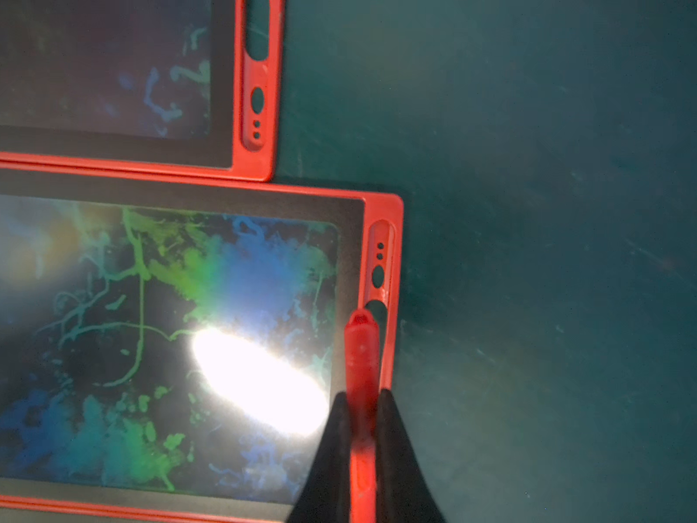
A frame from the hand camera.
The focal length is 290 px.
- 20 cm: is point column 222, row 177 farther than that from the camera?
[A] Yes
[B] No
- B
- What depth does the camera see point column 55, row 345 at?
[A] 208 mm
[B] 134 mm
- B
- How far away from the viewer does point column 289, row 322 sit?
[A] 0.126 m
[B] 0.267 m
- A
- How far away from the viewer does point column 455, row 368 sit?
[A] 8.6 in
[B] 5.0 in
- B
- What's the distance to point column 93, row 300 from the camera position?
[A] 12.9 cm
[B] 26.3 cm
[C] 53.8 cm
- A
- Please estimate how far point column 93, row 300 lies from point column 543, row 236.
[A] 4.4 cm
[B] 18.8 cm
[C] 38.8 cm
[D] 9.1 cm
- B
